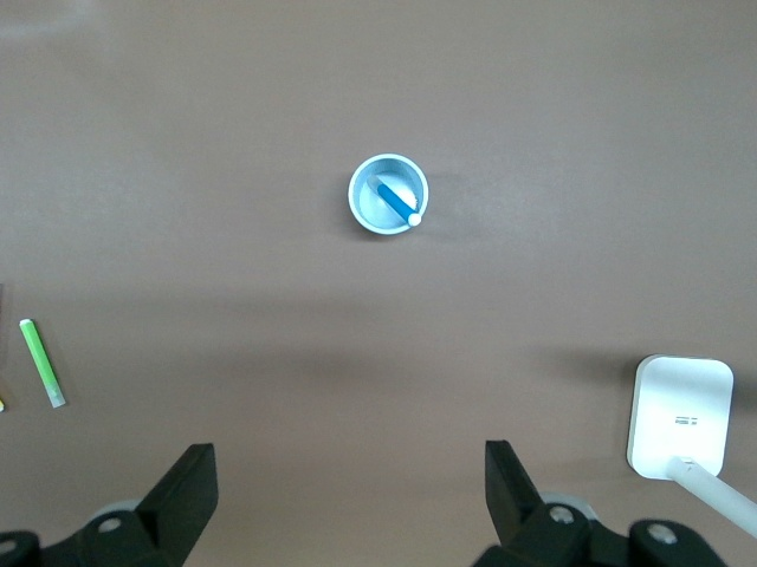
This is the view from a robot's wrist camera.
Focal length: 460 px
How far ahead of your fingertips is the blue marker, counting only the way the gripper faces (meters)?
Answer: 0.366 m
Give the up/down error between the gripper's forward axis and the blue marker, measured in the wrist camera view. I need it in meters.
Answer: up 0.103 m
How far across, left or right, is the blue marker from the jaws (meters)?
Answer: right 0.039 m
